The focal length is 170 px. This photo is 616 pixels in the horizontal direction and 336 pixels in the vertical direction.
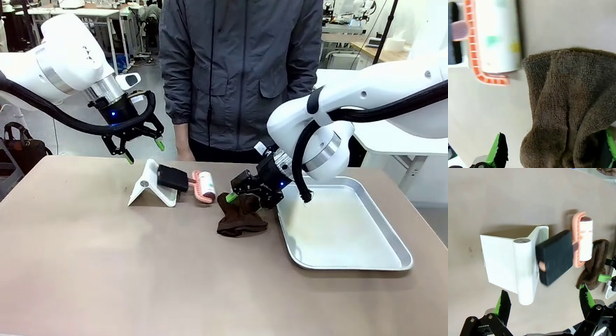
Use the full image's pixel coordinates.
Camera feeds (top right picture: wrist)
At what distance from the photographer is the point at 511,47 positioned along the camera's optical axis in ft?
0.544

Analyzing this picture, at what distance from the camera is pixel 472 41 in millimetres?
172

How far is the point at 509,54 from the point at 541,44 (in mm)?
32

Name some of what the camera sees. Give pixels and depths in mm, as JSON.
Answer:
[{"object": "brown cloth", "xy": [581, 117], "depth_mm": 130}]

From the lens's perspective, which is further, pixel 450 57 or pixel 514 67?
pixel 450 57

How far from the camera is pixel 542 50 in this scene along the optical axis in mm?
167

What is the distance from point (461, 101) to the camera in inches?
13.42

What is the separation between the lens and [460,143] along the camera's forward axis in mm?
438

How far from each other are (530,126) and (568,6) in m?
0.141

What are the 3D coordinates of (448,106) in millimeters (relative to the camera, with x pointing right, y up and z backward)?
(-224, -62, -423)

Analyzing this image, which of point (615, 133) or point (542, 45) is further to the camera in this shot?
point (542, 45)

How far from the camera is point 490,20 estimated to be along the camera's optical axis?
15.2 centimetres

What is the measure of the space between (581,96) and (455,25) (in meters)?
0.169

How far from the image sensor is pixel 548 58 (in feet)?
0.491

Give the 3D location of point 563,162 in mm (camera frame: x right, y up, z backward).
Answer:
(29, -69, -139)

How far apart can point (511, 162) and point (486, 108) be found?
98 mm

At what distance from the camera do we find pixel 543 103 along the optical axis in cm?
14.9

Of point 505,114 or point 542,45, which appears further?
point 505,114
